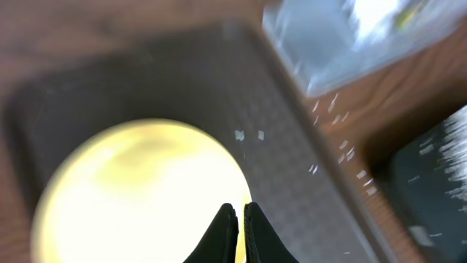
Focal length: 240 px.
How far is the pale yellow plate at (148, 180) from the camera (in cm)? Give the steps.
Physical span ≈ 20.4 cm
Edges: (44, 191), (249, 191)
Apparent span = 249 − 44 = 205 px
Distance = focal length × physical span ÷ apparent span = 240 × 20.4 ÷ 205 = 23.9 cm
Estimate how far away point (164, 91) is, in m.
0.282
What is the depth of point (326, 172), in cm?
29.2
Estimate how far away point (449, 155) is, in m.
0.332
